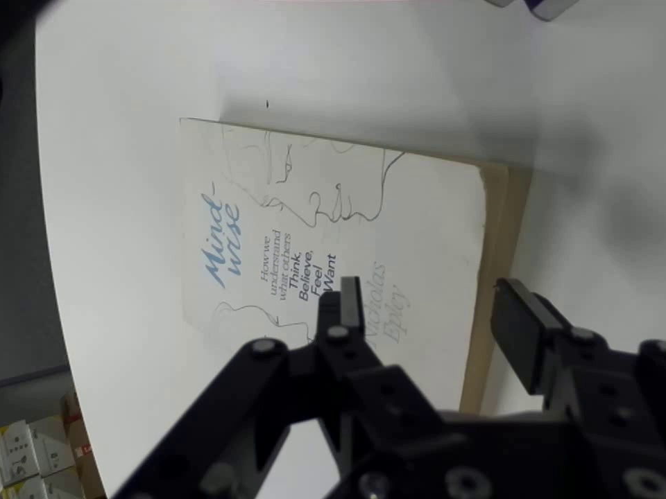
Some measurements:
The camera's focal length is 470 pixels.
I want the one farther from the camera, point (92, 111) or point (664, 152). -> It would be point (92, 111).
How far does point (7, 111) lie from the point of view of this shot? -> I'd say 136.0 in.
the depth at point (516, 133)? -> Approximately 7.8 in.
how far away is point (30, 299) from the camera in this shot -> Roughly 139.4 in.
Camera-to-point (543, 362) range? -> Its depth is about 5.1 in.
Does point (528, 440) sit beyond the 1 in mark from the camera? -> Yes
Give me the direct distance from point (30, 299) to point (543, 362). -> 162.5 in
